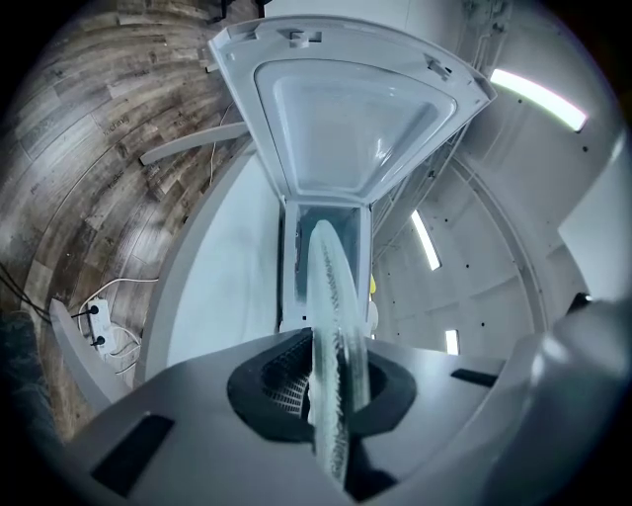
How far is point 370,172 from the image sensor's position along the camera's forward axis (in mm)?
246

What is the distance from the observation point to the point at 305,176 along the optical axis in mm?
274

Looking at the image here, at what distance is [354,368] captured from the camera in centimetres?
6.6

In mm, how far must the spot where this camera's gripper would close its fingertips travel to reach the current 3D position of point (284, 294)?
288

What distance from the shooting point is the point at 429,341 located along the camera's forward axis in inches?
102.47

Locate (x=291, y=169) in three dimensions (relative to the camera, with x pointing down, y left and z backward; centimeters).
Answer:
(-14.6, 4.2, -23.8)

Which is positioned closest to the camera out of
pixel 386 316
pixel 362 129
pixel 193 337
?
pixel 193 337

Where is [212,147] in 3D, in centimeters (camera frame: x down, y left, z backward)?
(-83.1, 81.0, -88.5)

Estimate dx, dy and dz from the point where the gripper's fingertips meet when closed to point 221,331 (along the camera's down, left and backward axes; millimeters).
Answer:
(28, 107, -20)

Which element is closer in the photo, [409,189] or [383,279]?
[409,189]

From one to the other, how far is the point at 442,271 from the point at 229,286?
142.59 inches

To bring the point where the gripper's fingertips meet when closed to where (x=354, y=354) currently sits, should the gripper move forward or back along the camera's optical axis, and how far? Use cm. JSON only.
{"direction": "back", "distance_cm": 4.0}

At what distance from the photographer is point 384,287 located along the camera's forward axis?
4663 millimetres

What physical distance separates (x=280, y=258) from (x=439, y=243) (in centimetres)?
349.4

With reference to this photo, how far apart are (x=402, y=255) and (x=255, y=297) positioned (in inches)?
176.77

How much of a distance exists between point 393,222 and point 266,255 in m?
4.218

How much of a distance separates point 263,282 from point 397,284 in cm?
464.8

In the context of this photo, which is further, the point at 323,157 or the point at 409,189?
the point at 409,189

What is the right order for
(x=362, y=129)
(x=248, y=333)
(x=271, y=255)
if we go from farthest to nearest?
(x=271, y=255) > (x=248, y=333) > (x=362, y=129)

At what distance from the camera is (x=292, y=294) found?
1.248 feet

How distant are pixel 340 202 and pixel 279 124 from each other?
0.870 feet

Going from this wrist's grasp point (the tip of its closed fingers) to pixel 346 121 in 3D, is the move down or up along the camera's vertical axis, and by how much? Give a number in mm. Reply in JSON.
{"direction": "up", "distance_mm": 205}

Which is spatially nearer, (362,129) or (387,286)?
(362,129)

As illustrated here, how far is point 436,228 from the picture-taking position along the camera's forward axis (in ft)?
8.746

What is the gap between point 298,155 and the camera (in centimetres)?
20.8

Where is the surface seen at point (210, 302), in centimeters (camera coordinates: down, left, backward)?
(4.6, 9.7, -11.7)

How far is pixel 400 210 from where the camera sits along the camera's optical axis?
11.288ft
